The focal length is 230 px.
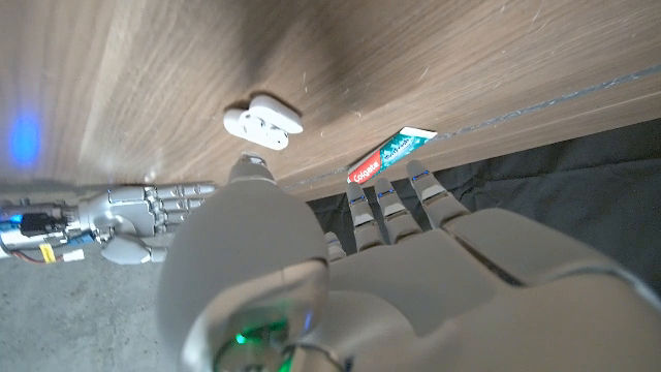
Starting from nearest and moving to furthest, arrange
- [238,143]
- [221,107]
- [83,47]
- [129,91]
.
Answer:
[83,47] < [129,91] < [221,107] < [238,143]

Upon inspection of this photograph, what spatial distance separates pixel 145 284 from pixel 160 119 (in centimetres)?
76.2

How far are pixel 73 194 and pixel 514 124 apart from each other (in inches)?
27.48

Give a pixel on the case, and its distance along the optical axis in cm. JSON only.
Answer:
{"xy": [262, 122], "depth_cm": 20.4}

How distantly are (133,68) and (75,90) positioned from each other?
0.051 m

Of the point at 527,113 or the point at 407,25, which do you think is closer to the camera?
the point at 407,25

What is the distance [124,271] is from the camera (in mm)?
708

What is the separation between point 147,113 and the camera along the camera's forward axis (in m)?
0.191

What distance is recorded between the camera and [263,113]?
0.638ft

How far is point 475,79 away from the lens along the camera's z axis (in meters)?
0.205

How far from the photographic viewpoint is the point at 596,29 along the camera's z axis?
0.164 m

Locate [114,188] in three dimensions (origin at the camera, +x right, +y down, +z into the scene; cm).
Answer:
(-34.3, -0.5, 37.3)

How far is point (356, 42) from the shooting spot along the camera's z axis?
0.485 ft

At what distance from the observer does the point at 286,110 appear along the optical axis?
209mm

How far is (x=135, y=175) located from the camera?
0.337 m

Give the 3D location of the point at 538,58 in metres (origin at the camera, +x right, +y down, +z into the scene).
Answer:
(0.175, -0.101, 0.188)

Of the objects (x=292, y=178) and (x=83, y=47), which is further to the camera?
(x=292, y=178)

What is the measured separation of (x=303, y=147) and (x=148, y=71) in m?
0.183
